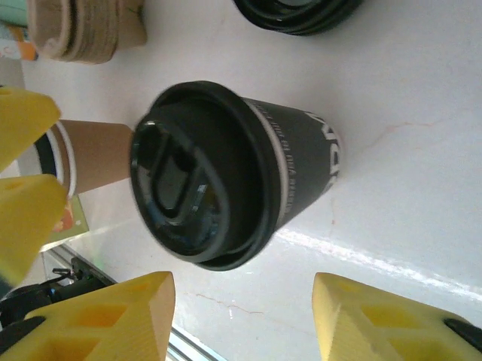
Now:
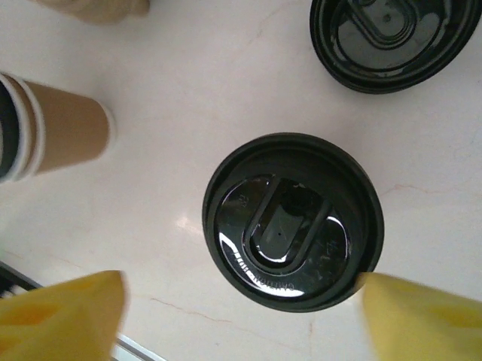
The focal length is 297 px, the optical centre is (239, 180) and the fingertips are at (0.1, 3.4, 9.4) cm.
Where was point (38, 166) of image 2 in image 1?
[74, 188]
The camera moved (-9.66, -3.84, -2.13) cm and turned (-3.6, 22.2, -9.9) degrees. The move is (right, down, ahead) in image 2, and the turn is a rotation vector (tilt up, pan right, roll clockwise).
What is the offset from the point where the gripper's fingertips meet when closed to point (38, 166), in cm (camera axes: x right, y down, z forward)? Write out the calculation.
Same point in image 1: (74, 188)
Lens distortion: small
Corrected for the turn = (74, 188) rotated by (3.6, -22.2, 9.9) degrees = (-128, 116)
Parallax in x = -128 - 38 = -166 px
Pixels from centre = -128 - 239 = -367 px
Depth = (focal length * move right - pixels from centre * move ahead) / parallax = (297 * (-9.66) - (-367) * (-2.13)) / (-166) = (-2869.02 - 781.71) / (-166) = -3650.73 / (-166) = 22.0 cm
Right of the camera ~ -15.1 cm
Down from the camera ~ -1.1 cm
From the fingertips = (right, down, depth) - fingertips = (-15.1, -1.1, 22.0) - (0.1, 3.4, 9.4) = (-15.2, -4.5, 12.6) cm
Between the fingers? no
